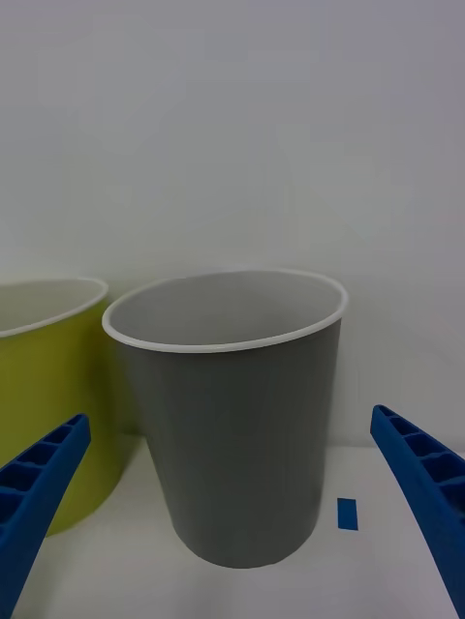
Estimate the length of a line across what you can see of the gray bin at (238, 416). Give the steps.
Actual size ~ 27.5 cm
Edge pixels: (192, 551), (230, 271)
Apparent size = sqrt((230 - 192)**2 + (551 - 271)**2) = 283 px
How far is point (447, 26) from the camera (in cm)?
32.0
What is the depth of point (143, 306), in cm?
37.0
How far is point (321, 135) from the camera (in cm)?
36.1
